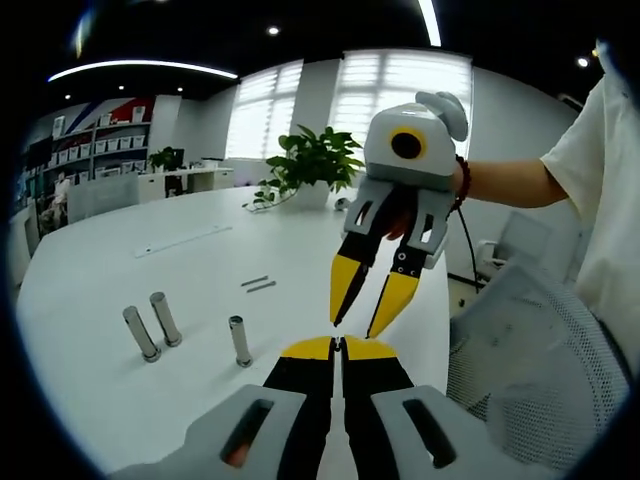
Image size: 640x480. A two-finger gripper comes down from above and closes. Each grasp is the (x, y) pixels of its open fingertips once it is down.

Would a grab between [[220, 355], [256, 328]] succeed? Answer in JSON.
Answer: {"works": true}

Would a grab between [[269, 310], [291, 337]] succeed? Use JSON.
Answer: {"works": false, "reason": "misses"}

